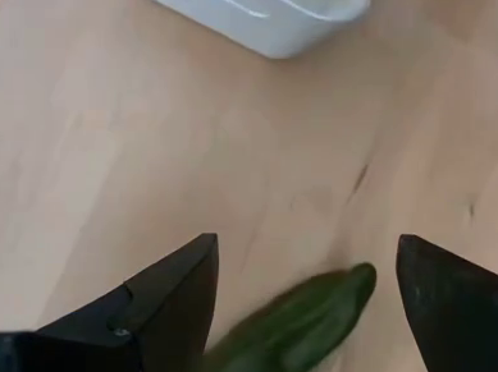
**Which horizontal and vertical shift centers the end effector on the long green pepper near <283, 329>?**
Left by 5 millimeters and down by 107 millimeters.

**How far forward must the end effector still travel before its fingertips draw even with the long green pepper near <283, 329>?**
About 98 millimeters.

